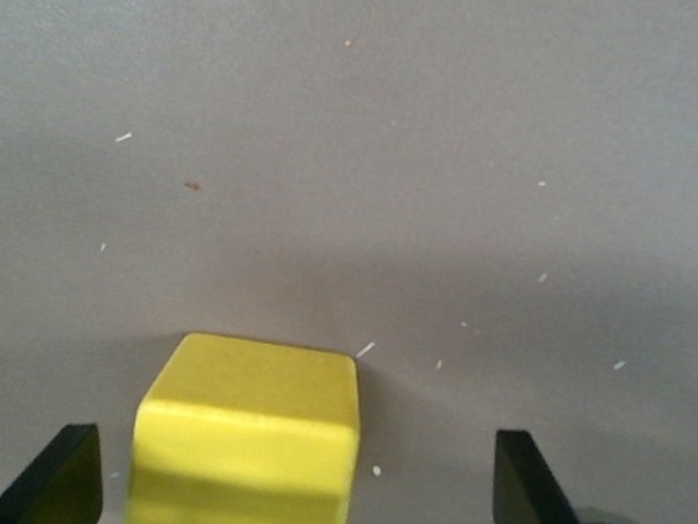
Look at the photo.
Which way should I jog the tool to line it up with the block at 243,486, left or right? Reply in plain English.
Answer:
For alignment with the block at 243,486, the direction of travel is left.
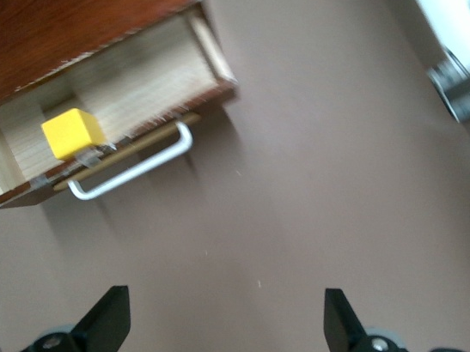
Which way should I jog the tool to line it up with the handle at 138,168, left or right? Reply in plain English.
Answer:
For alignment with the handle at 138,168, the direction of travel is left.
